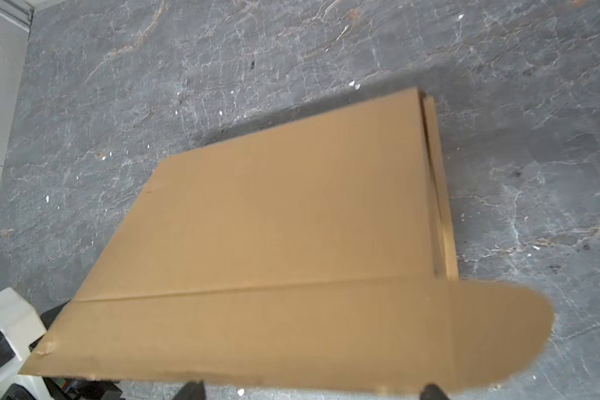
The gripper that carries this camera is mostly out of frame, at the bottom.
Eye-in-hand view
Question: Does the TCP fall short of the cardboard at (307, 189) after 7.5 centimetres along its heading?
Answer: yes

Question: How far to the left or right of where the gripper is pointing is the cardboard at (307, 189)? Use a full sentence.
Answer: Lining my fingers up with the cardboard at (307, 189) takes a sideways move of 0.1 centimetres to the left.

